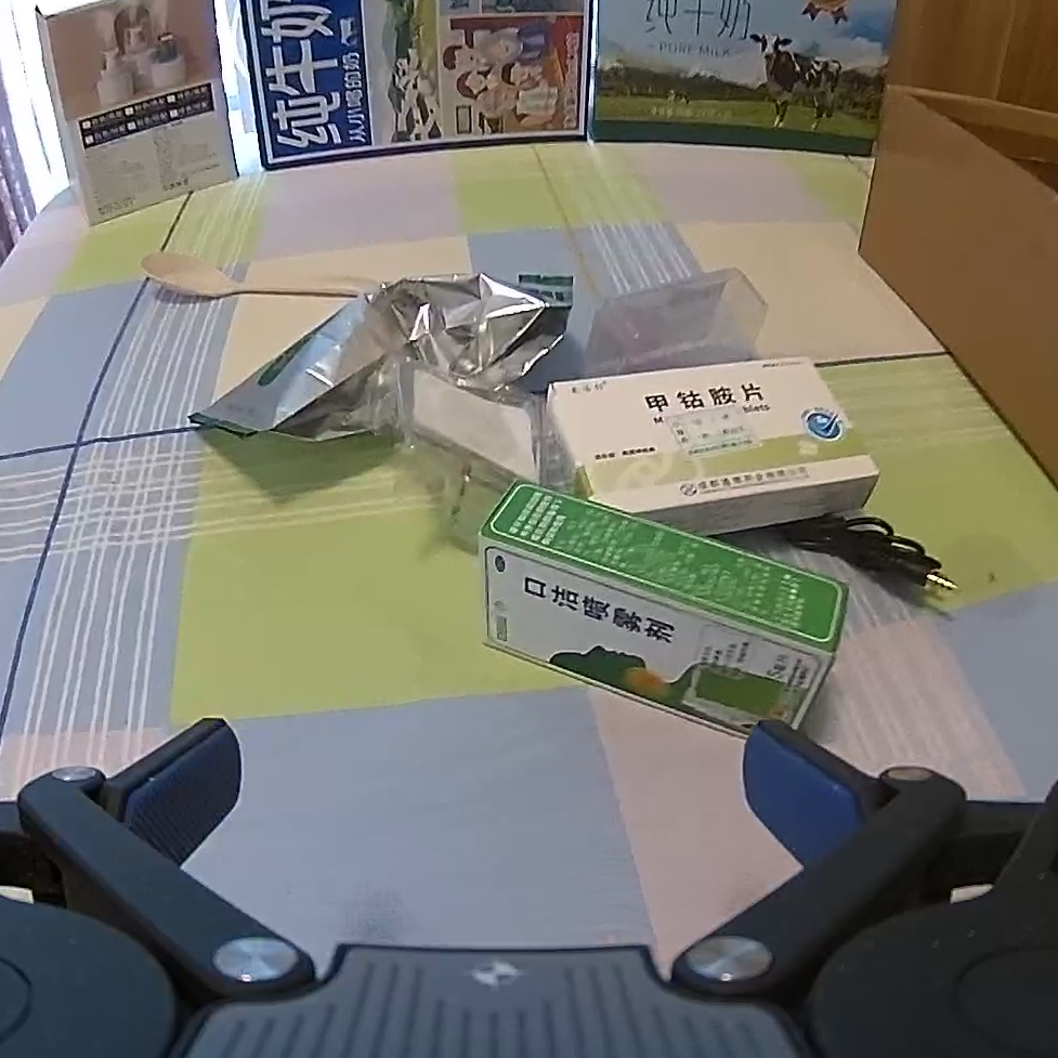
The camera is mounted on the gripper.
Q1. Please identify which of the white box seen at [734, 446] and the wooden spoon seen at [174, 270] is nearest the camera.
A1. white box

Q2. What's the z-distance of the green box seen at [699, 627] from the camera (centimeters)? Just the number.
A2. 22.9

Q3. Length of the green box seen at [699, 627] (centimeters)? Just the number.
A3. 10.9

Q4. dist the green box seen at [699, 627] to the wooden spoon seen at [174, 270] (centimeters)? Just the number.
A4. 41.5

